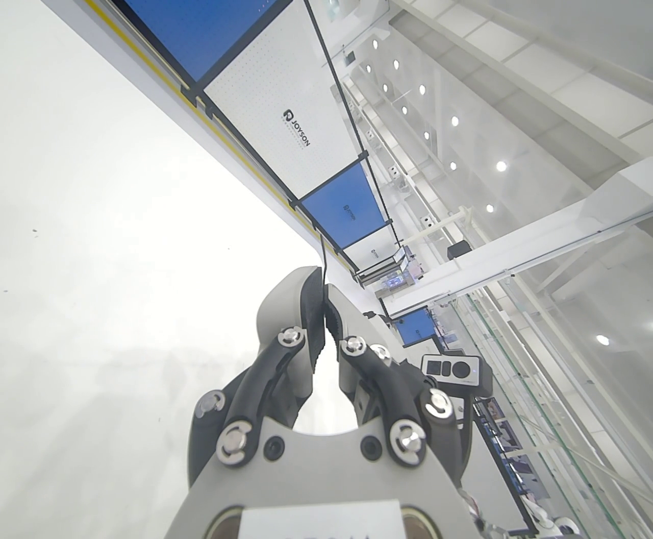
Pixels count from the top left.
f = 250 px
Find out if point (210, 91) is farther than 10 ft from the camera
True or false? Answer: False.
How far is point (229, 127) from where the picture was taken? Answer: Approximately 6.0 ft.
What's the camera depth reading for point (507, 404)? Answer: Approximately 14.1 ft.
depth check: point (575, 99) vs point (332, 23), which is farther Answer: Point (332, 23).
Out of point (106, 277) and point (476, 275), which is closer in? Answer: Point (106, 277).
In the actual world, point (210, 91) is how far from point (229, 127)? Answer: Approximately 0.8 ft.
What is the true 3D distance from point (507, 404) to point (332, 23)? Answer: Approximately 25.3 ft.
